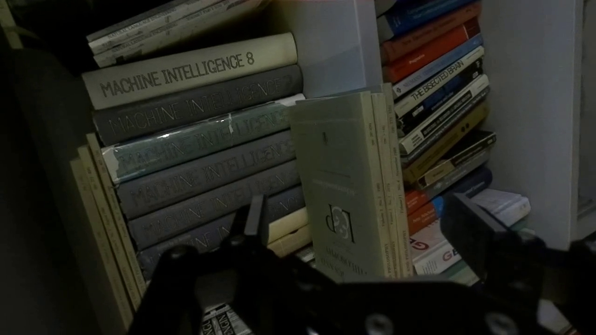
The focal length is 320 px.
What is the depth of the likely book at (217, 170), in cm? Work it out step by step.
Actual span ≈ 21.9 cm
Edge pixels: (120, 202), (293, 146)
Span in the image = √((293 - 120)² + (202 - 146)²) = 182 px
Distance = focal length · actual span / span in the image = 320 · 21.9 / 182 = 38.5 cm
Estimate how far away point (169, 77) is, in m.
0.371
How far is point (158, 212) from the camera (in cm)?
38.1
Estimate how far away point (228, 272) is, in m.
0.107
